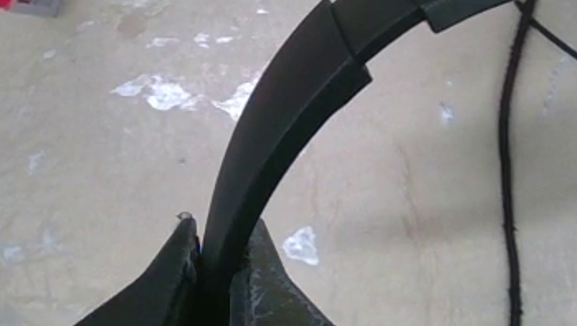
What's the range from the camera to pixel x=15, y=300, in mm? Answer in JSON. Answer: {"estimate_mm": 350}
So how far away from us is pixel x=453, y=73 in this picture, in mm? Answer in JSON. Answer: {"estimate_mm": 299}
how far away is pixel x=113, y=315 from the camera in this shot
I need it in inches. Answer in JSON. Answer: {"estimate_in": 3.8}
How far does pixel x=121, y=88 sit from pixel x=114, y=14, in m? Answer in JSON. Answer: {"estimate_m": 0.034}
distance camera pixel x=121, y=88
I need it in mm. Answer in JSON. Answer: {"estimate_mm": 325}
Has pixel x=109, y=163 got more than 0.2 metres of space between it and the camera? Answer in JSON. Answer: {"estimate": true}
